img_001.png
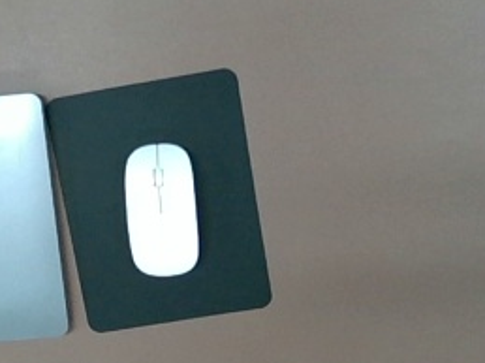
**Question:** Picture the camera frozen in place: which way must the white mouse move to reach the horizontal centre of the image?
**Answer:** right

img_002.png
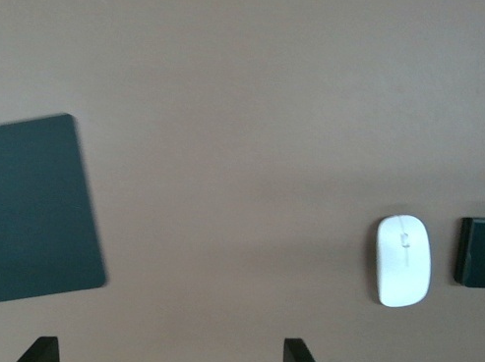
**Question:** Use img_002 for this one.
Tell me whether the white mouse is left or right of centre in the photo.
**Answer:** right

